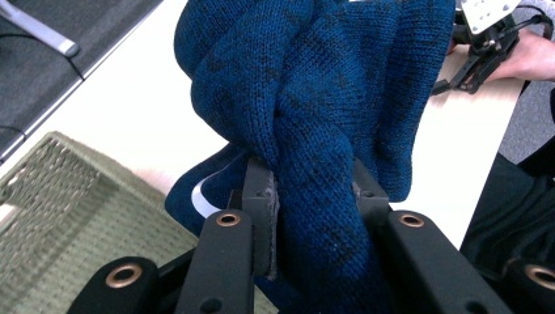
Input: What's the distance from my viewpoint to the point at (x=457, y=104) (inches)?
Output: 17.4 inches
Input: Measure how much further back the point at (x=538, y=204) is relative to the point at (x=410, y=49). Use inches.
Output: 14.6 inches
Input: Which is farther out, the point at (x=426, y=113) or the point at (x=388, y=225)?
Output: the point at (x=426, y=113)
